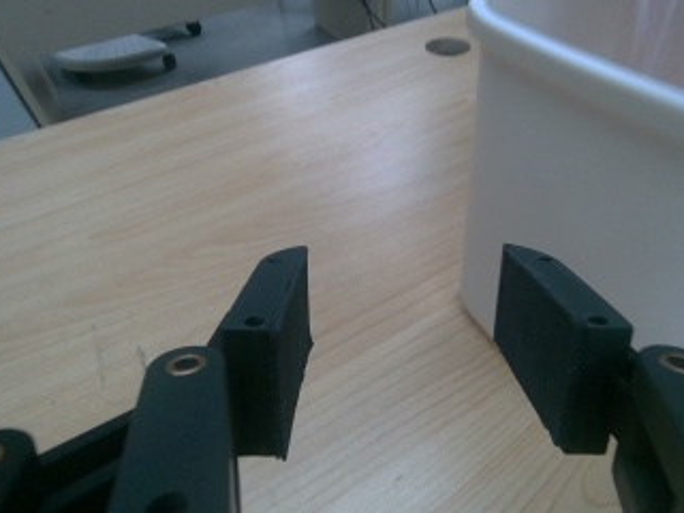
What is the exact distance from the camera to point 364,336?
0.249m

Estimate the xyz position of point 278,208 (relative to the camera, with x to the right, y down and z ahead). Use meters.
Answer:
(-0.044, -0.034, 0.327)

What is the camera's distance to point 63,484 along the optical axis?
63mm

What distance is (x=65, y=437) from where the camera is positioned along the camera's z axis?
0.219m

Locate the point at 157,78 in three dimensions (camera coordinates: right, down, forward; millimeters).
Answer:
(-711, -688, 1793)

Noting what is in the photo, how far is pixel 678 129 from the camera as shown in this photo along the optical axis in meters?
0.107

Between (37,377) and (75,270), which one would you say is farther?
(75,270)

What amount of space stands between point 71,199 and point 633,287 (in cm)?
36.3

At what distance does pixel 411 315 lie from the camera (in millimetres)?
257

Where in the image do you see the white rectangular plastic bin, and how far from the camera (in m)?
(642, 182), 0.127 m

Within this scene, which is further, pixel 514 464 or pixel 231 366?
pixel 514 464

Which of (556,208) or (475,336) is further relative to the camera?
(475,336)

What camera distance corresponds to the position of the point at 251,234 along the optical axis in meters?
0.312

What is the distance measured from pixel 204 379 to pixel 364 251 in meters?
0.232

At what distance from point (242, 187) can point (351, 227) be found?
3.73 inches

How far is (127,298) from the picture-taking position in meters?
0.278

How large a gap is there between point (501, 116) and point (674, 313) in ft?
0.278

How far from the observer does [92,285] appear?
0.287 metres
